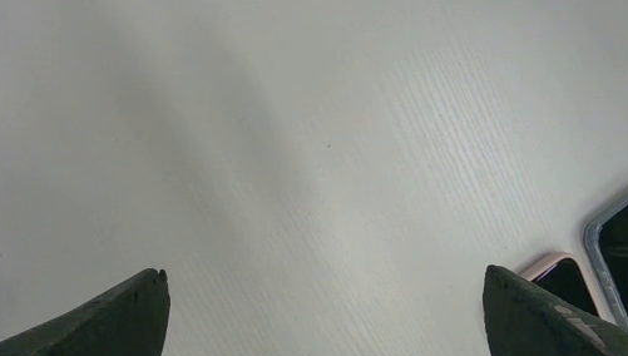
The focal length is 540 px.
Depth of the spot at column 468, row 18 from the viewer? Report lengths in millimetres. 349 millimetres
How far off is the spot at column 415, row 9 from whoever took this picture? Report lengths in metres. 0.335 metres
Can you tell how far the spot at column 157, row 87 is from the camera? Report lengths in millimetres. 275 millimetres
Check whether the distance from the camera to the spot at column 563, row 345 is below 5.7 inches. yes
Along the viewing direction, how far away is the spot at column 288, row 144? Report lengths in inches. 11.7 inches
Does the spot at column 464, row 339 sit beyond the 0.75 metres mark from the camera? no
